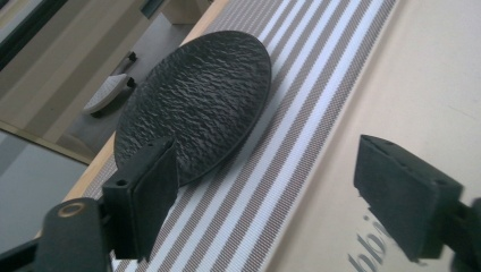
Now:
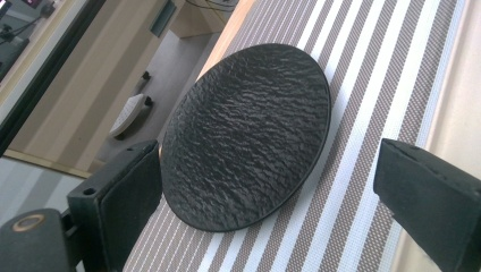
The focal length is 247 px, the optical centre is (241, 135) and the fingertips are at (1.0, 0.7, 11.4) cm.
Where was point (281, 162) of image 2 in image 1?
[221, 135]
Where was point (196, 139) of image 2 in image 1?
[155, 111]
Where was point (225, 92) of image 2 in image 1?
[188, 71]
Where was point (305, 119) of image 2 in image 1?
[248, 99]
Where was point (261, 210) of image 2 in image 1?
[194, 173]
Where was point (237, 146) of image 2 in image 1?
[188, 120]
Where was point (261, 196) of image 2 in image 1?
[197, 162]
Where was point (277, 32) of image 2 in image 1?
[245, 22]
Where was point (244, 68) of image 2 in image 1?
[208, 51]
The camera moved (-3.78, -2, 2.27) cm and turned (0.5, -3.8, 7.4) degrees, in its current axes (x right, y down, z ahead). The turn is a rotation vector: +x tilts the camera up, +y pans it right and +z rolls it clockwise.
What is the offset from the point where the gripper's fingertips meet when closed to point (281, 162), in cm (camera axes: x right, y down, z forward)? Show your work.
In image 1: (221, 135)
Lens distortion: small
With the camera's turn undone = (221, 135) rotated by (-0.5, 3.8, -7.4) degrees = (238, 139)
Disparity in x = 238 − 281 = -43 px
Pixels from centre = 238 − 241 = -3 px
Depth = (focal length × move right − pixels from centre × move ahead) ÷ disparity = (247 × (-3.78) − (-3) × 2.27) ÷ (-43) = (-933.66 − (-6.81)) ÷ (-43) = -926.85 ÷ (-43) = 21.6 cm
Right of the camera = (x − centre x) × depth ÷ focal length = (281 − 241) × 21.6 ÷ 247 = 3.5 cm
Down from the camera = (y − centre y) × depth ÷ focal length = (162 − 135) × 21.6 ÷ 247 = 2.4 cm
From the fingertips = (right, down, depth) − fingertips = (3.5, 2.4, 21.6) − (1.0, 0.7, 11.4) = (2.5, 1.7, 10.2) cm
Between the fingers? no
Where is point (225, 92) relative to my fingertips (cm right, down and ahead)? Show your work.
In image 1: (188, 71)
Lens distortion: small
With the camera's turn undone = (188, 71) rotated by (-0.5, 3.8, -7.4) degrees = (197, 80)
Disparity in x = 197 − 225 = -28 px
Pixels from centre = 197 − 241 = -44 px
Depth = (focal length × move right − pixels from centre × move ahead) ÷ disparity = (247 × (-3.78) − (-44) × 2.27) ÷ (-28) = (-933.66 − (-99.88)) ÷ (-28) = -833.78 ÷ (-28) = 29.8 cm
Right of the camera = (x − centre x) × depth ÷ focal length = (225 − 241) × 29.8 ÷ 247 = -1.9 cm
Down from the camera = (y − centre y) × depth ÷ focal length = (92 − 135) × 29.8 ÷ 247 = -5.2 cm
From the fingertips = (right, down, depth) − fingertips = (-1.9, -5.2, 29.8) − (1.0, 0.7, 11.4) = (-2.9, -5.9, 18.4) cm
Between the fingers? no
